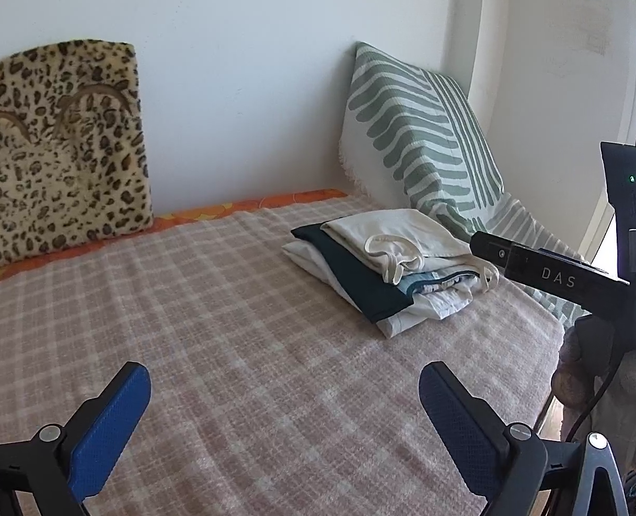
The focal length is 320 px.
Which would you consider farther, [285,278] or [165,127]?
[165,127]

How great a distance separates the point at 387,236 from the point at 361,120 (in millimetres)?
466

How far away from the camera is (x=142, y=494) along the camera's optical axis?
16.5cm

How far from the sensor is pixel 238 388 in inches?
10.94

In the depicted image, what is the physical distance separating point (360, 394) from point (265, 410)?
9.6 centimetres

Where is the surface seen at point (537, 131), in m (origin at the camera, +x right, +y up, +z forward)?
(0.904, 0.514, 1.007)

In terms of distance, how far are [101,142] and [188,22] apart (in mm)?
295

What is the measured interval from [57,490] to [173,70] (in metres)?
0.66

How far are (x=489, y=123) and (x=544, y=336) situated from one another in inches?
42.09

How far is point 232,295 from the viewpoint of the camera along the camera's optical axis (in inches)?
15.37

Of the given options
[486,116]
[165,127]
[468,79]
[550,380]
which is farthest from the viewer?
[486,116]

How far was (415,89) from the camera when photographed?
79.5cm

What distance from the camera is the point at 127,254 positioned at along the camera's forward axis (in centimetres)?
42.2

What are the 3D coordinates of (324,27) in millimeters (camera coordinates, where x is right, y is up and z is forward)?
(32, 569, 647)

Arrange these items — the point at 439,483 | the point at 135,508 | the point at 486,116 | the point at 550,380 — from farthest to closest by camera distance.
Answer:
the point at 486,116, the point at 550,380, the point at 439,483, the point at 135,508

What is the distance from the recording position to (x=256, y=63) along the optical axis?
23.62 inches

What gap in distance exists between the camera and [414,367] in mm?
337

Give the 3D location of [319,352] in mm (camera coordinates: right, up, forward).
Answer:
(3, -102, 336)

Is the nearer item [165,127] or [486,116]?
[165,127]

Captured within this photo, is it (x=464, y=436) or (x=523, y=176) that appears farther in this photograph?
(x=523, y=176)

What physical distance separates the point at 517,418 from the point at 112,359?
45.2cm

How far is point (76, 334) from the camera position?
276 millimetres

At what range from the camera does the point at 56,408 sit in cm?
19.6
